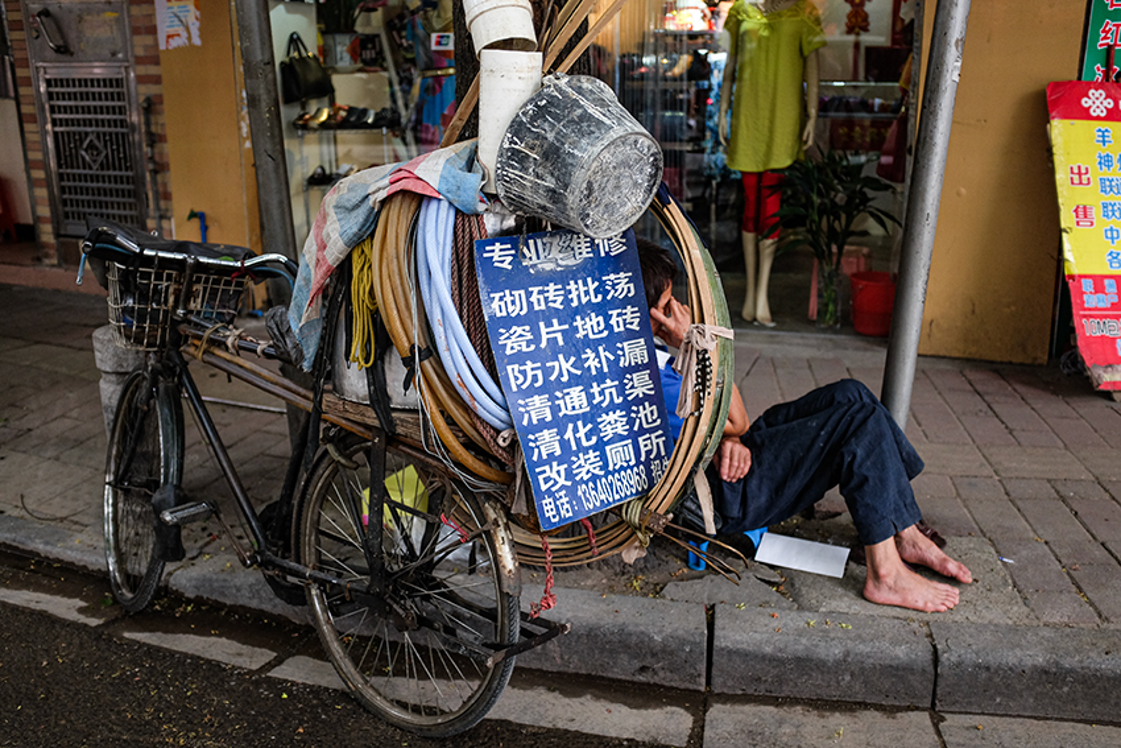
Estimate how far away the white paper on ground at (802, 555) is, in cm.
332.2
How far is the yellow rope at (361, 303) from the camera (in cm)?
244.5
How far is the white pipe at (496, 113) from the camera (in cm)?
224.6
